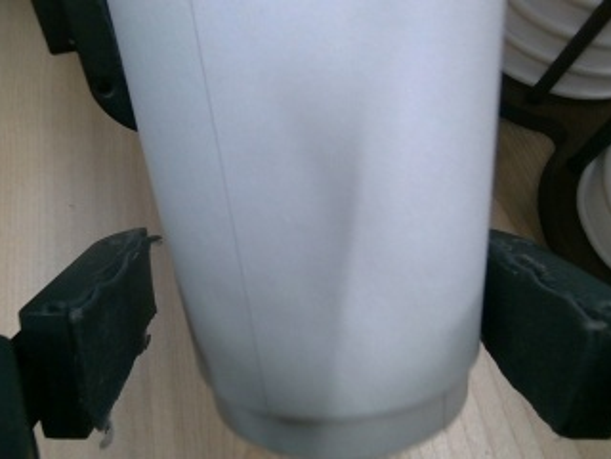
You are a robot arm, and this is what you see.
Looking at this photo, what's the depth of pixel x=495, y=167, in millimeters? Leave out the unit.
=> 197
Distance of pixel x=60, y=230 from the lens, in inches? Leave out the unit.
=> 7.1
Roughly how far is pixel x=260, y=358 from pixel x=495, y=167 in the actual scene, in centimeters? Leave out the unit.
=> 16.8
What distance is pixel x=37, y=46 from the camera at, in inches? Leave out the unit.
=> 8.9
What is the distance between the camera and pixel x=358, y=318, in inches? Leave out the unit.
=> 2.4
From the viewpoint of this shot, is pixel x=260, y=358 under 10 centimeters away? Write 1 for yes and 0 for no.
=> 1
